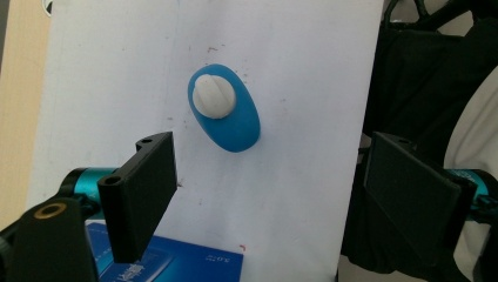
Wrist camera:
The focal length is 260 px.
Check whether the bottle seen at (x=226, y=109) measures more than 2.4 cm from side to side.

yes

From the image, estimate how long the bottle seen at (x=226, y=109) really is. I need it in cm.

8.1

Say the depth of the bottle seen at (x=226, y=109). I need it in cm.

19.6

